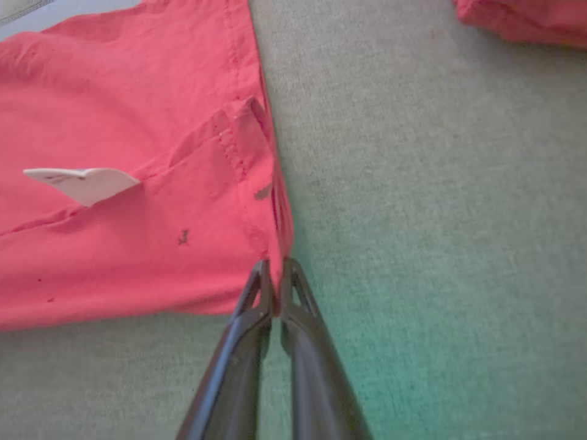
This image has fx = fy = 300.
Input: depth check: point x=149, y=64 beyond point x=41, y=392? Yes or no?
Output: Yes.
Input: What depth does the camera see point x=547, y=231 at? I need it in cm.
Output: 12.2 cm.
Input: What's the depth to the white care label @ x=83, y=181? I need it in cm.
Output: 13.0 cm.
